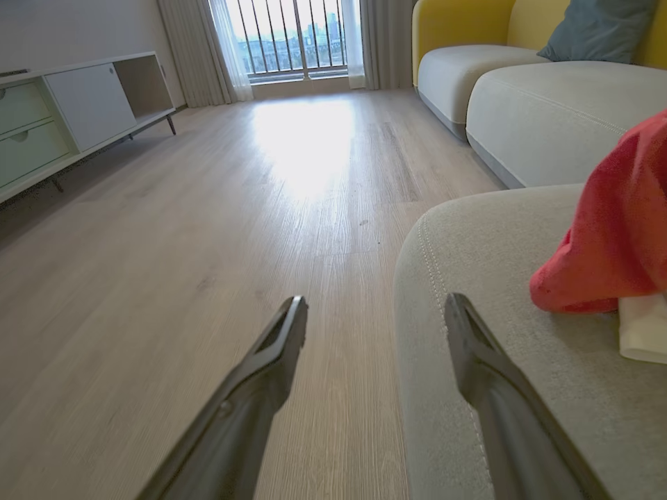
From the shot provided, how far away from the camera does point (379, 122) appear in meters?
2.057

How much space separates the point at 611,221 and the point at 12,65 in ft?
7.710

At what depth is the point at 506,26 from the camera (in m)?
2.042

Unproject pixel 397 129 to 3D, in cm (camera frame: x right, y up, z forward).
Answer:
(35.4, 66.9, 188.2)

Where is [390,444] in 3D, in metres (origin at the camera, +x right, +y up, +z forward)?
(0.084, -0.289, 0.500)

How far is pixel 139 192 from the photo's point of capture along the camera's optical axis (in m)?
1.532

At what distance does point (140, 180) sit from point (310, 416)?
152.0cm

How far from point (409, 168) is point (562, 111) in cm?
68.8

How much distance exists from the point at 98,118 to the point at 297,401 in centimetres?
165.6

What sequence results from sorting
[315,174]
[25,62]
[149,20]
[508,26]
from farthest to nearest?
[149,20], [508,26], [25,62], [315,174]

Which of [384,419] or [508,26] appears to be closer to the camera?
[384,419]

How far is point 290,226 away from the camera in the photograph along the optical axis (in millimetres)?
1109

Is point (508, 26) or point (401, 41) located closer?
point (508, 26)

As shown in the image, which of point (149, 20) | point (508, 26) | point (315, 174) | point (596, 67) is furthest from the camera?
point (149, 20)

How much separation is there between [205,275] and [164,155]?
1298mm

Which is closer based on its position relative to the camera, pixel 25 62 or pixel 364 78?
pixel 25 62

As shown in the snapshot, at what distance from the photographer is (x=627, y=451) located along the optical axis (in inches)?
5.58

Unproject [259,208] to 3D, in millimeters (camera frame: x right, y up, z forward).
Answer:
(-258, 145, 1249)

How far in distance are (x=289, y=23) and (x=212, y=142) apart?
1.723 meters

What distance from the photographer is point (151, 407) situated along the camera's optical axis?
625 millimetres

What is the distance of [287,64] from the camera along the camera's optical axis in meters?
3.236

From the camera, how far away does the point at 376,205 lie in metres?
1.140

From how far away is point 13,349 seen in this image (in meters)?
0.802
